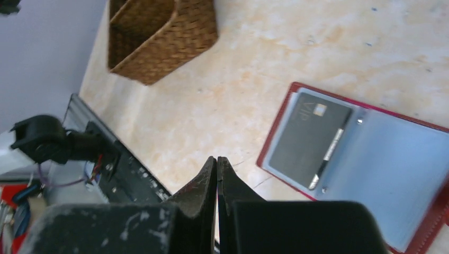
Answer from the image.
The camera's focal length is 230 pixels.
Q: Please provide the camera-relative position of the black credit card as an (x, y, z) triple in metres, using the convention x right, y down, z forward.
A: (0.086, 0.004, 0.225)
